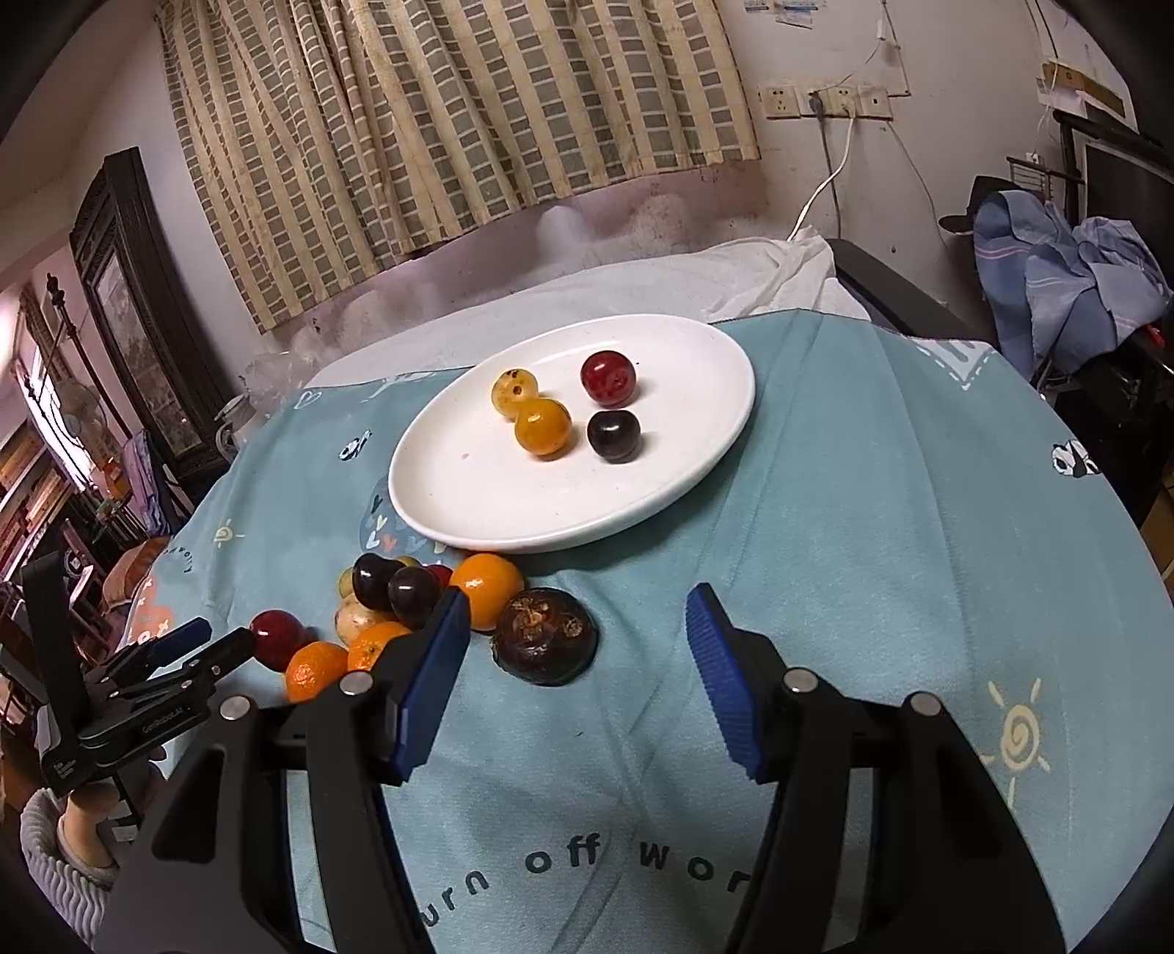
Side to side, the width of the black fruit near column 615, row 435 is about 3.2 cm.
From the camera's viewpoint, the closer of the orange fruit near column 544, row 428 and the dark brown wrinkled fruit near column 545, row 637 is the dark brown wrinkled fruit.
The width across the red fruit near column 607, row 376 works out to 4.1 cm.
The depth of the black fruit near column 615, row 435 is 26.4 cm.
